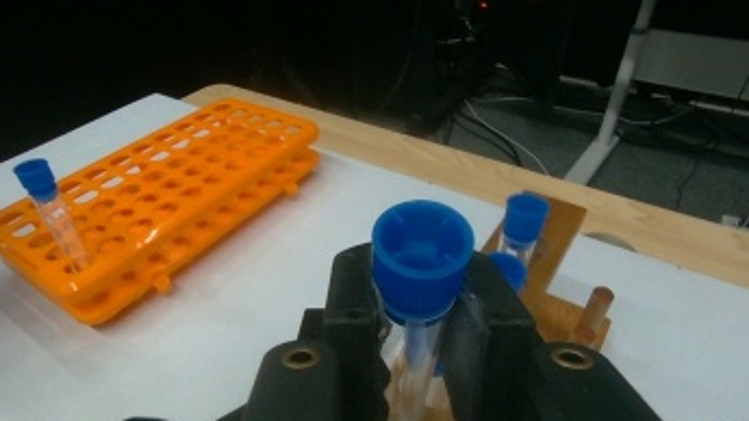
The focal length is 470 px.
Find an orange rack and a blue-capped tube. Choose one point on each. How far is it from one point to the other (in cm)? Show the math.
Orange rack: pixel (161, 198), depth ≈ 34.0 cm
Blue-capped tube: pixel (422, 233), depth ≈ 8.4 cm
Gap in the image plane ≈ 16.0 cm
Depth gap = 34.0 - 8.4 = 25.6 cm
Distance = √(gap in the image plane² + depth gap²) = √(16.0² + 25.6²) = 30.2 cm
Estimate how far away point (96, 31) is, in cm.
112.5
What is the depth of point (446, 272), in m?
0.076
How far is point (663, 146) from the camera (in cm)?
161.8
